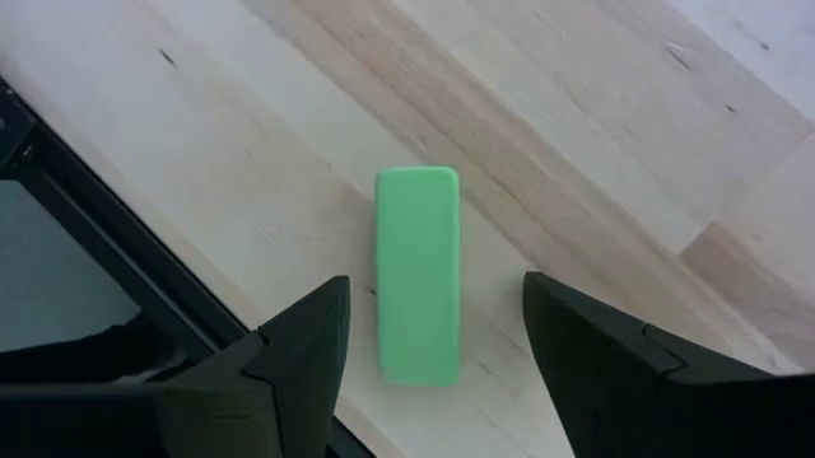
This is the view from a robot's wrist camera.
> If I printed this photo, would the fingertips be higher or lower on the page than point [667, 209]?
lower
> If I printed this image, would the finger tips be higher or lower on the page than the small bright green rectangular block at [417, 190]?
lower
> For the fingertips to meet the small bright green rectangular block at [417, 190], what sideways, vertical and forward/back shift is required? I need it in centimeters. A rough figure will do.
1 left, then 3 up, then 1 forward
